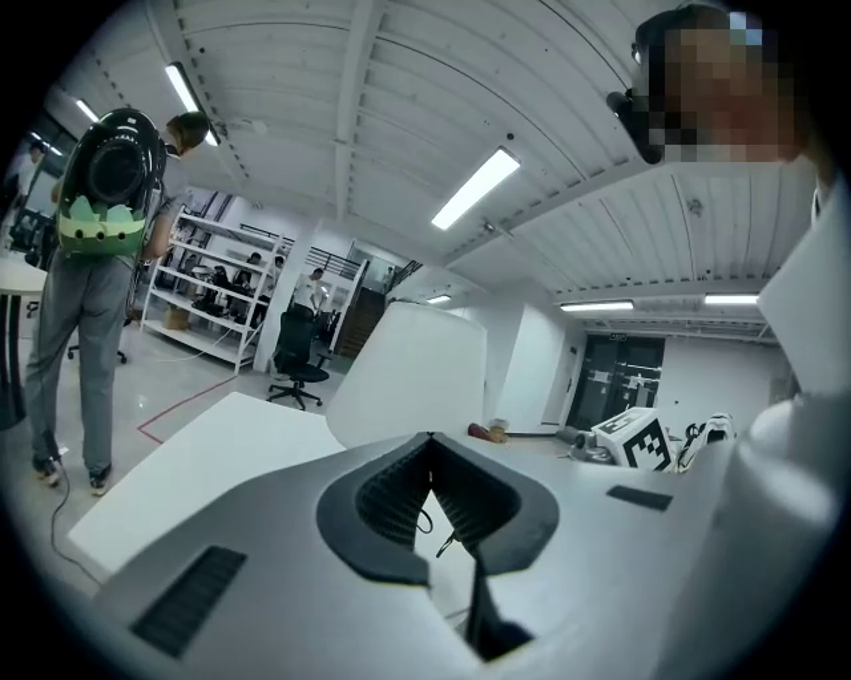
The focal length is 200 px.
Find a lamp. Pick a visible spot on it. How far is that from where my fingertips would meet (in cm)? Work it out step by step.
Where the fingertips would meet: pixel (441, 428), depth ≈ 11.0 cm
Lamp: pixel (408, 379), depth ≈ 20.6 cm
Forward = object depth - fingertip depth = 20.6 - 11.0 = 9.6 cm
Right of the fingertips ≈ -2.7 cm
Down from the fingertips ≈ -0.9 cm
Straight-line distance = √(forward² + right² + down²) = √(9.6² + (-2.7)² + (-0.9)²) = 10.0 cm
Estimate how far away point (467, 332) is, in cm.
23.3
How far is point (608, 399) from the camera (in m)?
3.395
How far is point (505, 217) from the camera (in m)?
2.158
